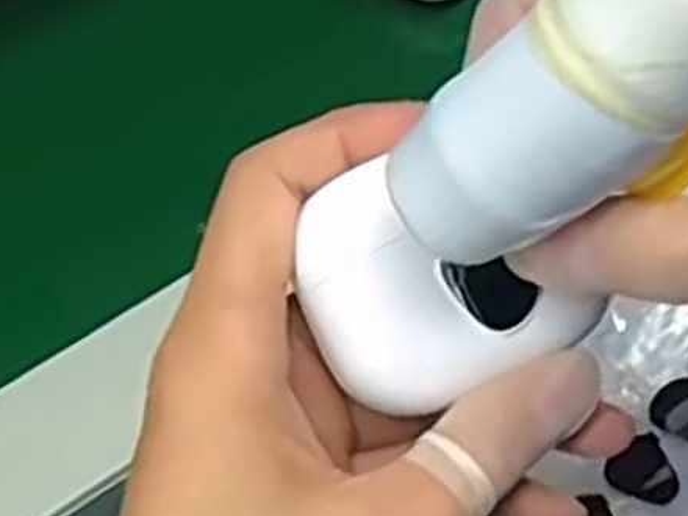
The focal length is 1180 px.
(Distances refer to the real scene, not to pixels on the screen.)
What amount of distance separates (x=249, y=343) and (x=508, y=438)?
0.05 meters

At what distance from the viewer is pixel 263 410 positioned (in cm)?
19.7

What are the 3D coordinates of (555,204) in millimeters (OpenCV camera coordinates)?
(31, -8, 171)

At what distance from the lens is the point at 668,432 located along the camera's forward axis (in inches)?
11.71

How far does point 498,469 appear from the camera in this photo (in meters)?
0.20

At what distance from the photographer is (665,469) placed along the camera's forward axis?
0.965ft

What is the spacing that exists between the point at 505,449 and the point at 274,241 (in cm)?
5.4

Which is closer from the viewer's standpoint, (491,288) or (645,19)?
(645,19)

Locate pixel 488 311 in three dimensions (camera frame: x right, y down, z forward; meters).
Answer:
(0.025, 0.009, 0.208)

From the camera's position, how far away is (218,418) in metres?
0.20

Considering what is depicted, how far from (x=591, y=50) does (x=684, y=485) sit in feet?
0.56

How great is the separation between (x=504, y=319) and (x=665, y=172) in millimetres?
43

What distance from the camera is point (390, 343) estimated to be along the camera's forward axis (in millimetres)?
210

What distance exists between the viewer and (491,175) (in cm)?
17.0

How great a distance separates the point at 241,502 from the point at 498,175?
67 mm

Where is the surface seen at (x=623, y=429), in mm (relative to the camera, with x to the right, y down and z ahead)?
(54, 32, 228)

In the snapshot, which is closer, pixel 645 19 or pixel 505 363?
pixel 645 19

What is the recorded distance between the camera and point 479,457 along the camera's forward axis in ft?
0.67

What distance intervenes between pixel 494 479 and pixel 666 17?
8.9 cm

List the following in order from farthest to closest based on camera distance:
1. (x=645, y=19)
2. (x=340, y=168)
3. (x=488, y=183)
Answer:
(x=340, y=168) → (x=488, y=183) → (x=645, y=19)

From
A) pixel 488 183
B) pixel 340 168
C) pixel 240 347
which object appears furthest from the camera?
pixel 340 168

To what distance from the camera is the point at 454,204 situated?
0.575ft
